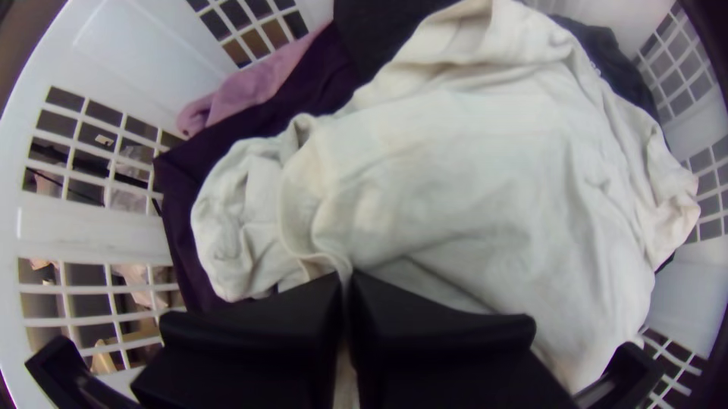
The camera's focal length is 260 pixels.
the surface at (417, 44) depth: 11.2 centimeters.
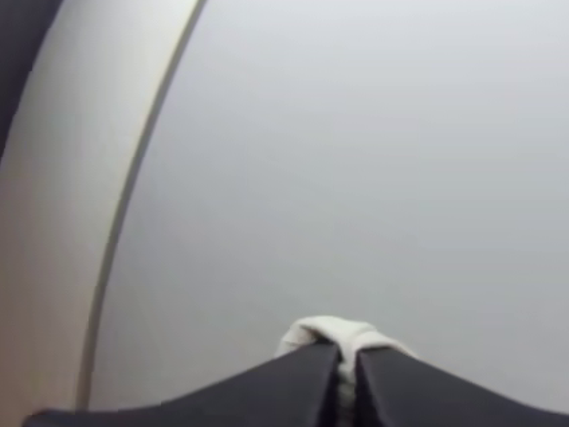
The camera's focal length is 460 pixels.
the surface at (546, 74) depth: 43.6 centimeters.
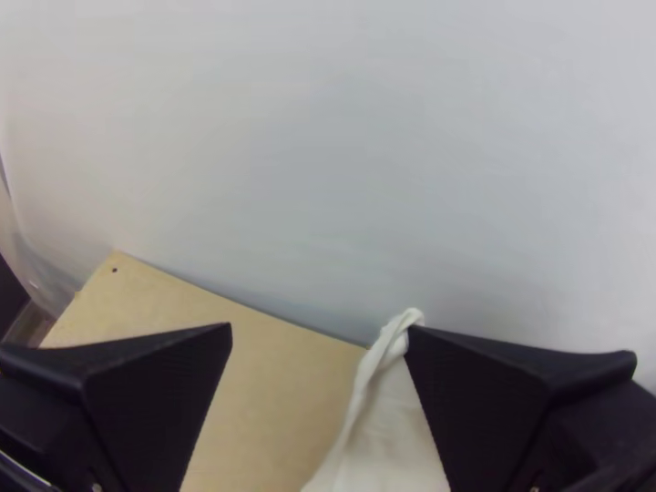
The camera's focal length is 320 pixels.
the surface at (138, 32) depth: 15.4 centimeters.
